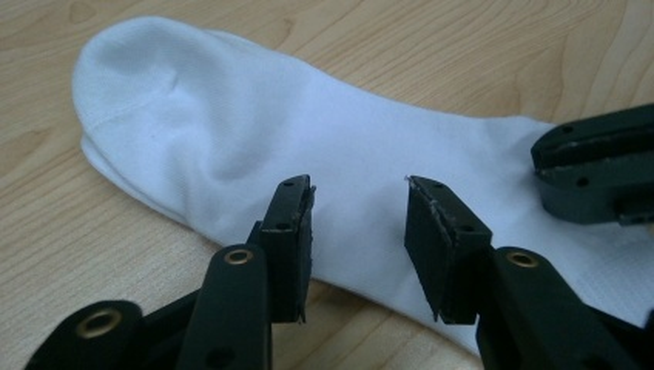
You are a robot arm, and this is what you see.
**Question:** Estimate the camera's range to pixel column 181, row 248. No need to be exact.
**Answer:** 112 millimeters

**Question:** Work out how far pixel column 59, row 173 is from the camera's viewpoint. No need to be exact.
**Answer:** 119 millimeters

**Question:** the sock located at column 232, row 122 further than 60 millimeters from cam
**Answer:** yes

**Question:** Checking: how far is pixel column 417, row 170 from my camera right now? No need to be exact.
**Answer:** 124 millimeters

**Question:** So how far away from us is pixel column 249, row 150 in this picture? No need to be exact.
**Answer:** 106 millimeters

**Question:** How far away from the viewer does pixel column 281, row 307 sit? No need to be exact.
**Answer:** 73 millimeters

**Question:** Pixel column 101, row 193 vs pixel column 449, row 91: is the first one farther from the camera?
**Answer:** no

